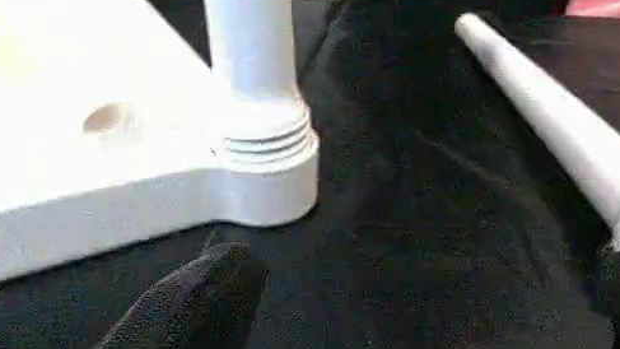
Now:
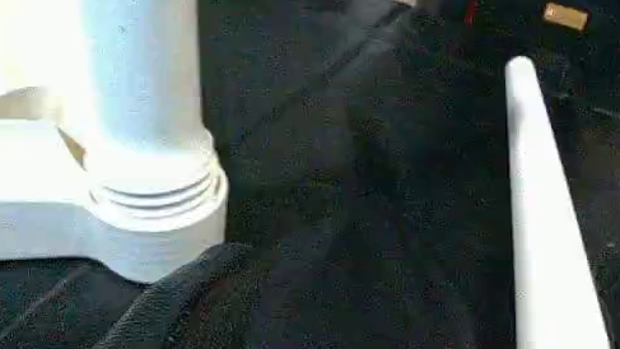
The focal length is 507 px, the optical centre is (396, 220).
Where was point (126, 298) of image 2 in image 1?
[267, 239]
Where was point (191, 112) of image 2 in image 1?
[291, 65]
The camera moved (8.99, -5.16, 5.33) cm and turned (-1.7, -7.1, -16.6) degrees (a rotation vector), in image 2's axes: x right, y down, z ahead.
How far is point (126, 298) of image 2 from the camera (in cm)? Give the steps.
Same point in image 1: (267, 239)
Lens distortion: small
With the camera's turn undone = (267, 239) rotated by (1.7, 7.1, 16.6) degrees = (333, 196)
Parallax in x = 333 - 126 = 207 px
Pixels from centre = 333 - 396 = -63 px
Depth = (focal length * move right - pixels from centre * move ahead) / parallax = (507 * 8.99 - (-63) * 5.33) / 207 = (4557.93 - (-335.79)) / 207 = 4893.72 / 207 = 23.6 cm
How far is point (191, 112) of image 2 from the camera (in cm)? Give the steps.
Same point in image 1: (291, 65)
Lens distortion: small
With the camera's turn undone = (291, 65) rotated by (1.7, 7.1, 16.6) degrees = (404, 36)
Parallax in x = 404 - 191 = 213 px
Pixels from centre = 404 - 396 = 8 px
Depth = (focal length * move right - pixels from centre * move ahead) / parallax = (507 * 8.99 - 8 * 5.33) / 213 = (4557.93 - 42.64) / 213 = 4515.29 / 213 = 21.2 cm
